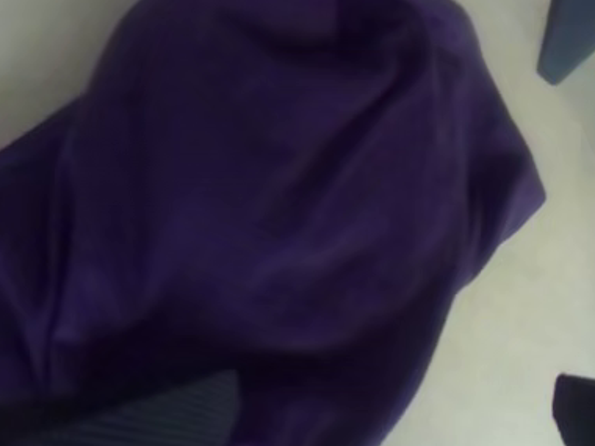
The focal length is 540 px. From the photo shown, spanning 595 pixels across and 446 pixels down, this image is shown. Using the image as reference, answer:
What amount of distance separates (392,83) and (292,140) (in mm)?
59

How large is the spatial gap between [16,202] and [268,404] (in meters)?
0.11

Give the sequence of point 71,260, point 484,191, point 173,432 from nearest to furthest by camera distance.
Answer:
point 173,432 < point 71,260 < point 484,191

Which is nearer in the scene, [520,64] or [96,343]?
[96,343]

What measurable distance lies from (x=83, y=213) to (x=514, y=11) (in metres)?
0.36

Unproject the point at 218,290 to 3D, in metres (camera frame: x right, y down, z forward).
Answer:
(-0.025, 0.021, 0.169)

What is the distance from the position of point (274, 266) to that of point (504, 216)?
0.481 feet

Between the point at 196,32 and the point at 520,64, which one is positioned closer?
the point at 196,32

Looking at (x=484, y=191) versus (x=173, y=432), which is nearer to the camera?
(x=173, y=432)

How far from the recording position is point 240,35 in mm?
184

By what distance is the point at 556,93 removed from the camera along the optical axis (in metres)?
0.38

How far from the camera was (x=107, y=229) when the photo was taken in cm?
15.9

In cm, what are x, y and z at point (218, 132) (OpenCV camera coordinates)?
(-2.6, -2.9, 17.3)

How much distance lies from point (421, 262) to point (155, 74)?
0.13 meters

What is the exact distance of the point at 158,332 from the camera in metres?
0.16

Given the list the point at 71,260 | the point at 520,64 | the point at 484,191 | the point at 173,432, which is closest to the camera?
the point at 173,432

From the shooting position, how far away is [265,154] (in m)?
0.18

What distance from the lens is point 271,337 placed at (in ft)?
0.58

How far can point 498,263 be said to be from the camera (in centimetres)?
30.7

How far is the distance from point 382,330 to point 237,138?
0.293 ft

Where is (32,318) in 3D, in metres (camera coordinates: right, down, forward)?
(-0.086, 0.029, 0.156)

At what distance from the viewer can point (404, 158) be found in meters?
0.22

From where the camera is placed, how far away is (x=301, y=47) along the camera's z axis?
0.20 metres
